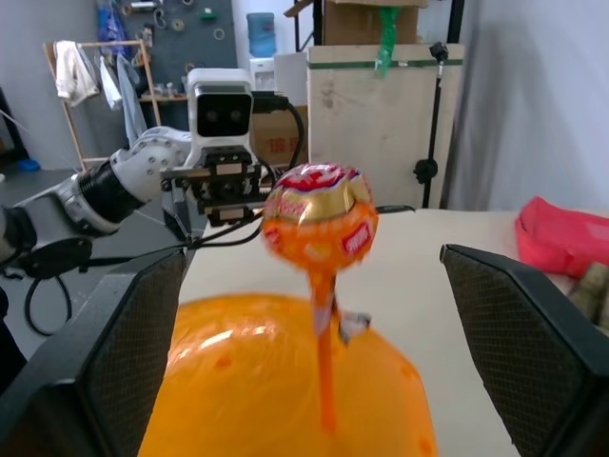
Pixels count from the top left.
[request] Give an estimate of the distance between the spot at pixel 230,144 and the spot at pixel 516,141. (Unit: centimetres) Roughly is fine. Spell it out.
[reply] one hundred centimetres
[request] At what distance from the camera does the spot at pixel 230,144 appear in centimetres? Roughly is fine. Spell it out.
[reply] thirty centimetres
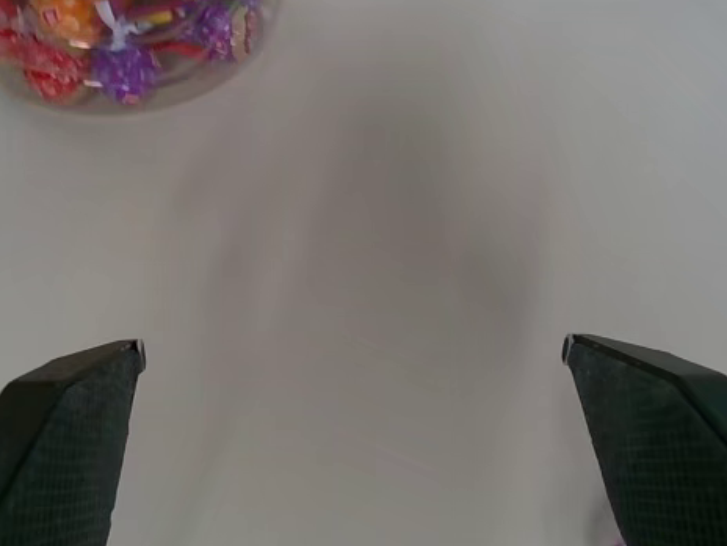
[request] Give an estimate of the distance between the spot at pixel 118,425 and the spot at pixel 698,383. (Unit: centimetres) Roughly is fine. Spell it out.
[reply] eight centimetres
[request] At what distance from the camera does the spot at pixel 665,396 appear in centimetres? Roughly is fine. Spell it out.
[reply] eight centimetres
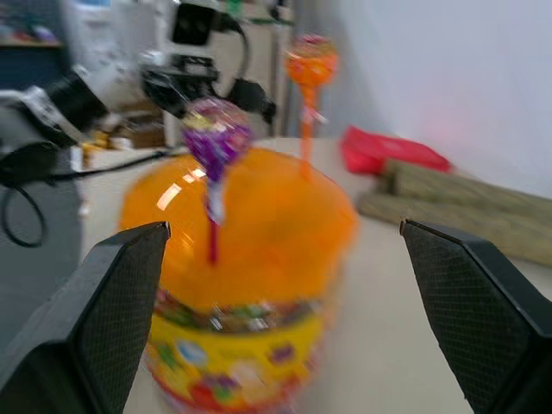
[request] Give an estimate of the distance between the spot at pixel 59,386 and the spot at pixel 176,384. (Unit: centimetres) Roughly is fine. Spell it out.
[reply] seventeen centimetres
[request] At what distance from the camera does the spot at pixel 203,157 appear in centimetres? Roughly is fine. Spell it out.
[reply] thirteen centimetres
